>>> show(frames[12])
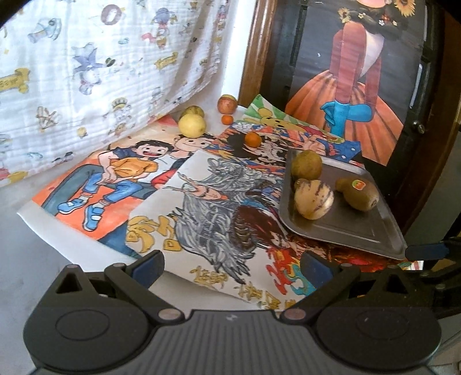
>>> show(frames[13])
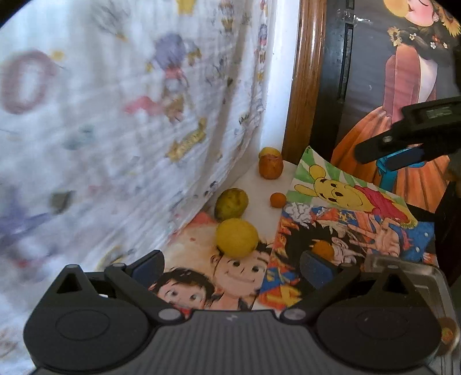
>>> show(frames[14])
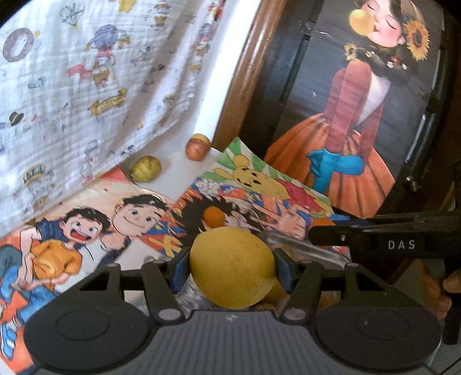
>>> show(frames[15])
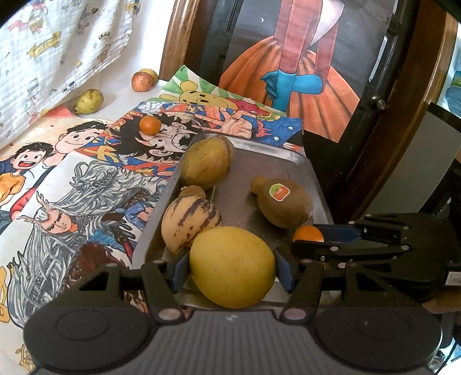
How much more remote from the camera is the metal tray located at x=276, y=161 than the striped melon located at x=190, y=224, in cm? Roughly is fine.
20 centimetres

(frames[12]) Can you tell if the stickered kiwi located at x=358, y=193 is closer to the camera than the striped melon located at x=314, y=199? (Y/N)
N

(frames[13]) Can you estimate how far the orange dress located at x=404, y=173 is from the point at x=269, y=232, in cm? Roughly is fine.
72 centimetres

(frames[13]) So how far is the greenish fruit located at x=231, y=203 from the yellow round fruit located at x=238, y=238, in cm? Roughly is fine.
9 centimetres

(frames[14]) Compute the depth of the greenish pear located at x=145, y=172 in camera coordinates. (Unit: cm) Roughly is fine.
38 centimetres

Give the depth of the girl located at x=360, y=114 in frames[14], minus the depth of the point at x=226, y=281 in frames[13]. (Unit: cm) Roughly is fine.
44 centimetres

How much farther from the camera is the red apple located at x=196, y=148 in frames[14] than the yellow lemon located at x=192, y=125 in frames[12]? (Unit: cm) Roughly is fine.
14 centimetres

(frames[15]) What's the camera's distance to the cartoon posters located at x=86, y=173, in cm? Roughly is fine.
22 centimetres

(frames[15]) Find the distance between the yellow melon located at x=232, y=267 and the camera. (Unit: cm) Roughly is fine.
12 centimetres

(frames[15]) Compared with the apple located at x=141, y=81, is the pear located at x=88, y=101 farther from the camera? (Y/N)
N

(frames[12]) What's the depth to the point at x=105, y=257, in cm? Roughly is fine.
17 centimetres

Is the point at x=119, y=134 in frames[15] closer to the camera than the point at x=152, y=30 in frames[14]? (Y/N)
N

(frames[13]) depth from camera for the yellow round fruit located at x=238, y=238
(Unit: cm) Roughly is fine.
28 centimetres

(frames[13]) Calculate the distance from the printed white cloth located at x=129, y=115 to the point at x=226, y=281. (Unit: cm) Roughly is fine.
22 centimetres

